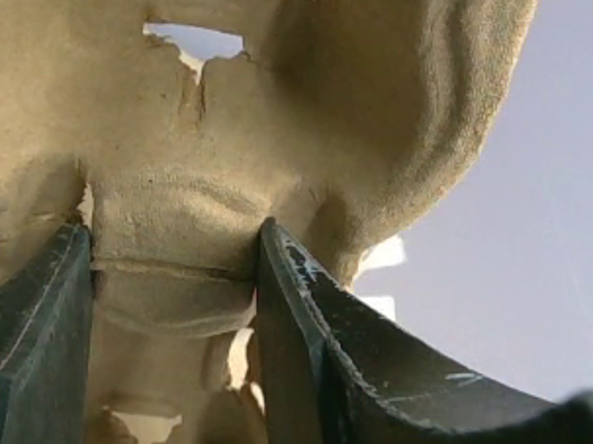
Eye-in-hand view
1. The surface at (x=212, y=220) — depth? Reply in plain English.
The surface at (x=212, y=220) sits 13.6 centimetres from the camera.
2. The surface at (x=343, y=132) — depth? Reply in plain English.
The surface at (x=343, y=132) sits 14.6 centimetres from the camera.
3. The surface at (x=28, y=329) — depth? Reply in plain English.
The surface at (x=28, y=329) sits 9.0 centimetres from the camera.
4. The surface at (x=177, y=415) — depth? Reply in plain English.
The surface at (x=177, y=415) sits 17.1 centimetres from the camera.
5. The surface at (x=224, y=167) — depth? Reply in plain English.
The surface at (x=224, y=167) sits 14.0 centimetres from the camera.
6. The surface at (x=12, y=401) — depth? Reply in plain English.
The surface at (x=12, y=401) sits 7.2 centimetres from the camera.
